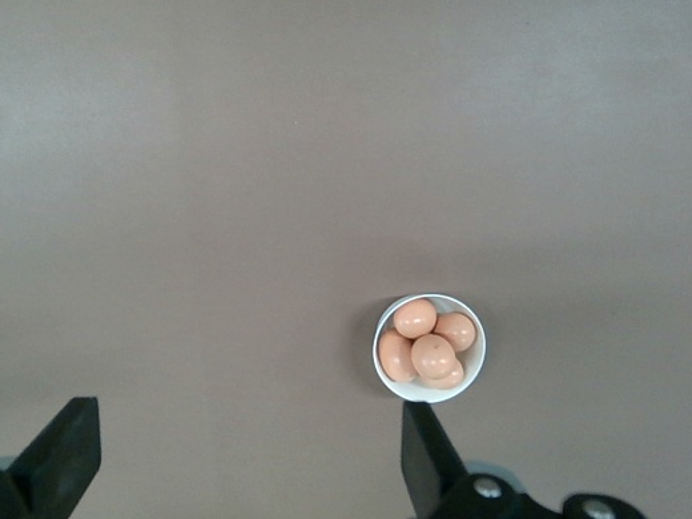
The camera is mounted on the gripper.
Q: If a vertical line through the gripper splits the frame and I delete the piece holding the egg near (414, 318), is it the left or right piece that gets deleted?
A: Right.
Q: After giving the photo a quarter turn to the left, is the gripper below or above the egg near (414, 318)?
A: Below.
